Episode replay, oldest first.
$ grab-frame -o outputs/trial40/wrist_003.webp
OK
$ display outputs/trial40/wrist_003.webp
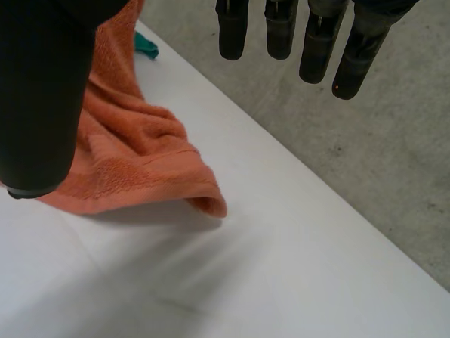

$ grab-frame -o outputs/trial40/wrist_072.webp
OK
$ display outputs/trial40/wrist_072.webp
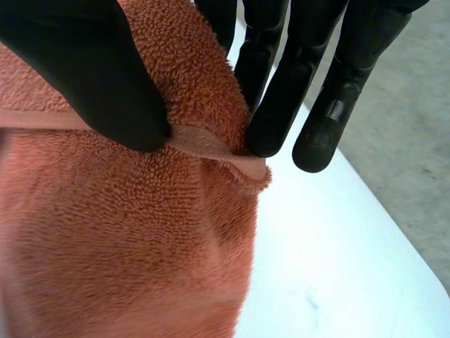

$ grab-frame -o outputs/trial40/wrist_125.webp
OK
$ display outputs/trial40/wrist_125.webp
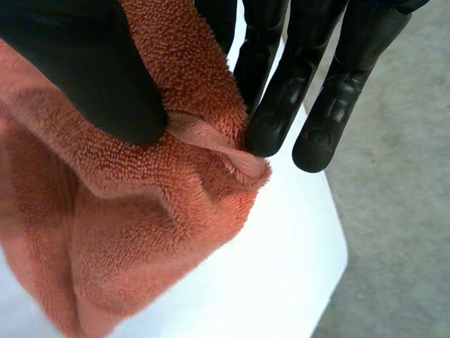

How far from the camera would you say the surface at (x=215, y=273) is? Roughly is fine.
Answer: From the lens, the surface at (x=215, y=273) is about 14 in away.
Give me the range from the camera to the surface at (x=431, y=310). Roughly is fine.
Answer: The range from the camera to the surface at (x=431, y=310) is 26 in.
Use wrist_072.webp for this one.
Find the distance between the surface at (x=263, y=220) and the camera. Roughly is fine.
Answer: In camera coordinates, the surface at (x=263, y=220) has a depth of 14 in.
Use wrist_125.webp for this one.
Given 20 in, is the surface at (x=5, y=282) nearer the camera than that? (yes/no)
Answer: yes
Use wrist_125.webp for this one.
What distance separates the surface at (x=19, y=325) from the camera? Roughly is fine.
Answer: From where the picture was taken, the surface at (x=19, y=325) is about 8 in away.
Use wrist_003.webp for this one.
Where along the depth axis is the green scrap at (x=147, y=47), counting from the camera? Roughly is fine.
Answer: In camera coordinates, the green scrap at (x=147, y=47) has a depth of 25 in.
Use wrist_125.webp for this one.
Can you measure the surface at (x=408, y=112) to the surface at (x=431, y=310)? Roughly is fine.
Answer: The 3D distance between the surface at (x=408, y=112) and the surface at (x=431, y=310) comes to 17 in.
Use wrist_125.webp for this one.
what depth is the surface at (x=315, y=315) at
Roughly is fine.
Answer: The surface at (x=315, y=315) lies at roughly 21 in from the camera.
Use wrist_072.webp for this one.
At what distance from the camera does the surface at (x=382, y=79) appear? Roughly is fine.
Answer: Seen from the camera, the surface at (x=382, y=79) lies at a depth of 23 in.
